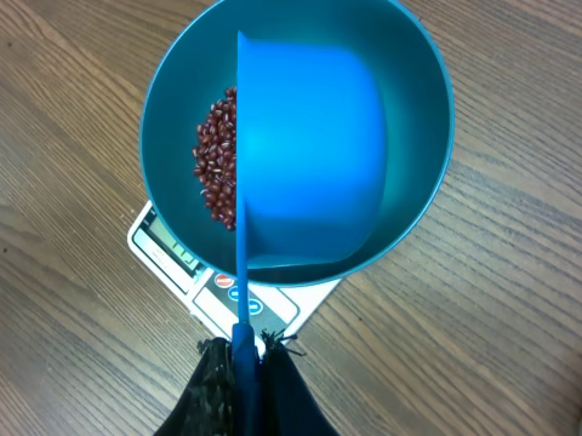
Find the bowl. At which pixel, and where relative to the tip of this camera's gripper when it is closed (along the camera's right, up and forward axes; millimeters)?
(422, 91), offset (77, 101, 117)

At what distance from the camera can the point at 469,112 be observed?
0.288 m

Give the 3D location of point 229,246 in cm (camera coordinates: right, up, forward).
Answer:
(-3.8, -1.8, 24.2)

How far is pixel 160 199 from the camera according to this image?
0.729 feet

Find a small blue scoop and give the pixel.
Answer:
(311, 156)

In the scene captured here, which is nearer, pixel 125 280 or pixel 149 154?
pixel 149 154

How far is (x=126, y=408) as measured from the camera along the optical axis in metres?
0.319

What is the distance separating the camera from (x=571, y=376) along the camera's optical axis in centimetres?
26.4

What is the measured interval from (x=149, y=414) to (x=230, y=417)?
30.7cm

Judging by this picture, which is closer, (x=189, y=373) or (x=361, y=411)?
(x=361, y=411)

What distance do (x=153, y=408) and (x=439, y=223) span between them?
26.7cm

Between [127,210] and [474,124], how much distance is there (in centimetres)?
28.1

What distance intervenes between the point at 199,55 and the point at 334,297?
191 millimetres

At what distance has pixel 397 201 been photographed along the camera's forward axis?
0.758 ft

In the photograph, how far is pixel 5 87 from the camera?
1.215ft

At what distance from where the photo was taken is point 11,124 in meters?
0.365

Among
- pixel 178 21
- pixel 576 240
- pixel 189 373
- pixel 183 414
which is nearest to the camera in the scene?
pixel 183 414

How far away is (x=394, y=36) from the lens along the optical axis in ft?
0.699

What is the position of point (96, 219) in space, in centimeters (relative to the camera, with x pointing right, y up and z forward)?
(-17.4, -0.2, 33.8)
